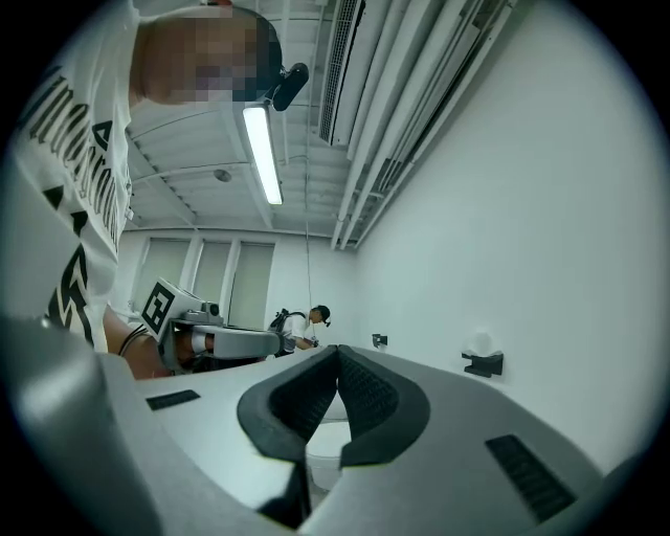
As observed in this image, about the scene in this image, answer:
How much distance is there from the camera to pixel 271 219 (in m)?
2.628

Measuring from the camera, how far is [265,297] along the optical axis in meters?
2.739

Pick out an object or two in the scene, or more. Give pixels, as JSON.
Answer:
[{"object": "holder", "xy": [484, 363]}, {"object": "roll", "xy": [482, 342]}]

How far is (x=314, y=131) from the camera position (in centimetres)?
124.1

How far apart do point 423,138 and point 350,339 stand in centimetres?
278.5

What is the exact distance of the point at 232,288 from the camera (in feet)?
8.920

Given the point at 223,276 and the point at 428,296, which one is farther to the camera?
the point at 223,276

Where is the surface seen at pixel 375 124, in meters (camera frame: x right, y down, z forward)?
(0.266, -1.001, 0.846)

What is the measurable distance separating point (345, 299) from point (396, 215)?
1.712 meters

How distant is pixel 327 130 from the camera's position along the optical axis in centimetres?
103.0

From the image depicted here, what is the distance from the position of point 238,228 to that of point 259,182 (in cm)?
138.3

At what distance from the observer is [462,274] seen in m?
0.741

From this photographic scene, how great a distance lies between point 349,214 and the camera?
6.924 feet

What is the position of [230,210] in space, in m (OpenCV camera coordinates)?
(-1.974, -1.080, 2.523)

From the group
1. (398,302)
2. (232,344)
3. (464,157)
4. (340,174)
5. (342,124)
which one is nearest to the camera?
(232,344)

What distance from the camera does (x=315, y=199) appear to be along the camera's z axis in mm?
2251

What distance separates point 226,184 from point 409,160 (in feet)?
7.888

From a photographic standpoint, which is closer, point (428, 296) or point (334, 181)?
point (428, 296)
